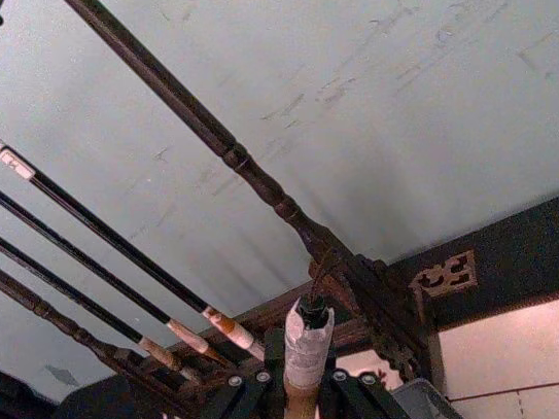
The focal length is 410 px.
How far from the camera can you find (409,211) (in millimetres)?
355

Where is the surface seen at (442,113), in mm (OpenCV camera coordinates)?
(118, -69, 292)

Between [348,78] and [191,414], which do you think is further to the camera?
[191,414]

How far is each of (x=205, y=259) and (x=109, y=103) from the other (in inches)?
7.68

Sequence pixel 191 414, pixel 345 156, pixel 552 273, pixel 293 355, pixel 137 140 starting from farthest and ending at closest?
1. pixel 191 414
2. pixel 137 140
3. pixel 345 156
4. pixel 552 273
5. pixel 293 355

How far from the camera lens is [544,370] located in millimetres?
231

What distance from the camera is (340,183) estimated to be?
351 millimetres

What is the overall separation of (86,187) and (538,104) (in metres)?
0.409

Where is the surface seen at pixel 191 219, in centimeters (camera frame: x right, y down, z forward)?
(-9.0, 1.1, 41.9)

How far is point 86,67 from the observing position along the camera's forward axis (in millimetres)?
329

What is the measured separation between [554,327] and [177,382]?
0.317 m

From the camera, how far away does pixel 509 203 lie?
12.89 inches

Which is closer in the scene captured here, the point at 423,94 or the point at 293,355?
the point at 293,355

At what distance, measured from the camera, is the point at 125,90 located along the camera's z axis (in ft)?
1.101

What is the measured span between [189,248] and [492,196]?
11.98 inches

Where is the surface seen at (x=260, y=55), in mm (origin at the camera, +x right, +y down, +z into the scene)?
(-13, -111, 292)

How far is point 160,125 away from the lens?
35.1cm

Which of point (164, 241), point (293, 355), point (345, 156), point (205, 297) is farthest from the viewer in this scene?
point (205, 297)

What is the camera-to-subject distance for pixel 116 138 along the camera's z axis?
0.370m

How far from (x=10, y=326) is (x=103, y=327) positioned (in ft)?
0.660

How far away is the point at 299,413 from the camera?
14.8 centimetres

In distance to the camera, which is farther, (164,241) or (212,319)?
(164,241)

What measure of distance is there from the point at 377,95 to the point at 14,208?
0.840 feet
